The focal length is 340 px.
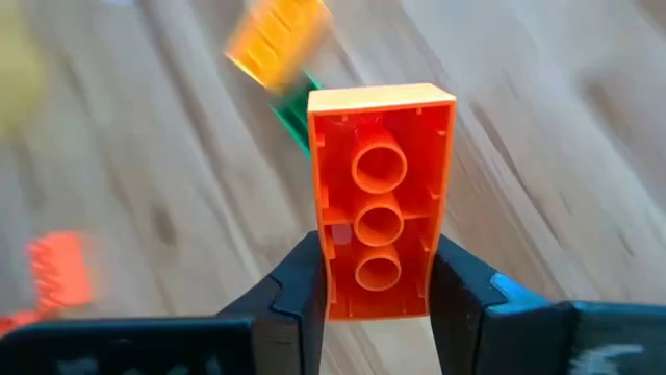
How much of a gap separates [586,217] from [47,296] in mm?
408

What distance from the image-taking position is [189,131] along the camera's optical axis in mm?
266

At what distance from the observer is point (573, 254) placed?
176 mm

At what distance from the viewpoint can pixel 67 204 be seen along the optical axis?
31.7 cm

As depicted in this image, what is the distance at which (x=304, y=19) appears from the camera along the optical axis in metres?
0.21

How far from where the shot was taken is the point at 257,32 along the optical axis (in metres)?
0.22

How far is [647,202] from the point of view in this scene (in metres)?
0.17

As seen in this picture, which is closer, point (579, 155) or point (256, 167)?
point (579, 155)

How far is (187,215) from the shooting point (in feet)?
0.87

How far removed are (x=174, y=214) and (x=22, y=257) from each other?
0.21m

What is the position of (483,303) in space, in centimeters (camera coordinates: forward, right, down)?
(6.3, 2.7, 2.1)

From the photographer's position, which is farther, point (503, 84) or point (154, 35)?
point (154, 35)

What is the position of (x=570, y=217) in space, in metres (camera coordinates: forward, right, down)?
(0.176, 0.122, 0.015)

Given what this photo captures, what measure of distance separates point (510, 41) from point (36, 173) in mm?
430

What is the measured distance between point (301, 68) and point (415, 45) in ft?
0.26

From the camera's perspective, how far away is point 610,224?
6.70 inches

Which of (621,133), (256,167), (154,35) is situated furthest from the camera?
(154,35)
